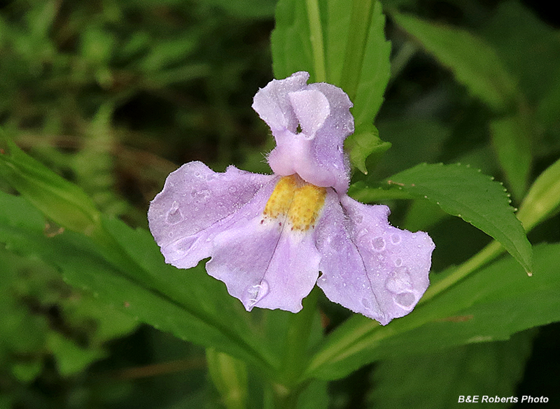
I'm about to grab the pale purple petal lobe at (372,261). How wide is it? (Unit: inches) 0.3in
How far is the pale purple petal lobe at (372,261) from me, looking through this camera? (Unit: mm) 73mm
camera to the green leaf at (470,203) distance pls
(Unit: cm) 7.2cm
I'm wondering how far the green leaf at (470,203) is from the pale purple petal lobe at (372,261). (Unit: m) 0.009m
